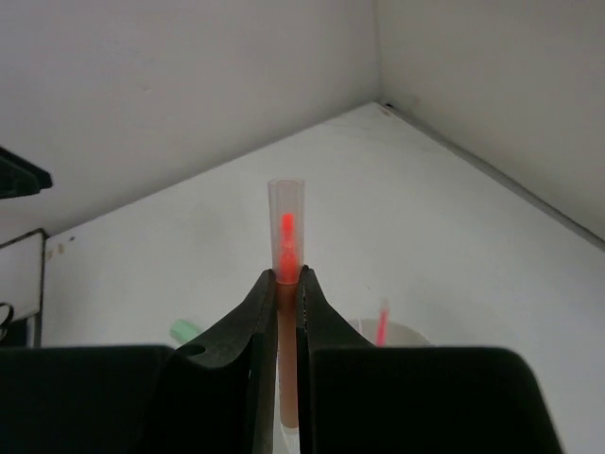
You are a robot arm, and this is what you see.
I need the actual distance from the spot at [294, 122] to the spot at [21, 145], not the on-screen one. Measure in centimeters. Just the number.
48
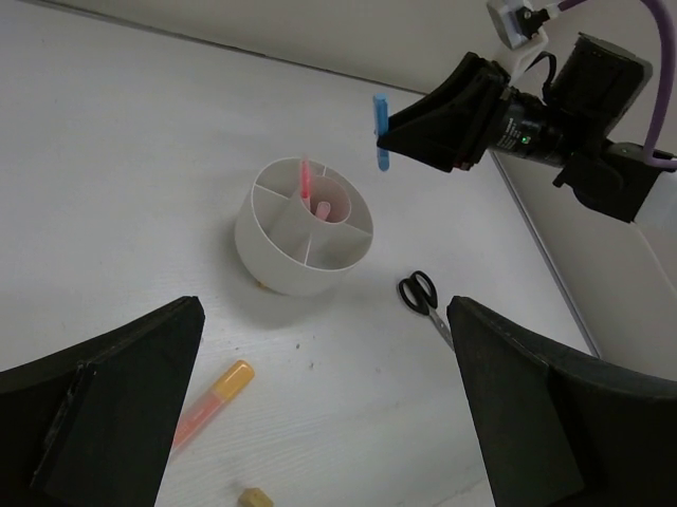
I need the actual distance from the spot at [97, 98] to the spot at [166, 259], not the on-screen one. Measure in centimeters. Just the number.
23
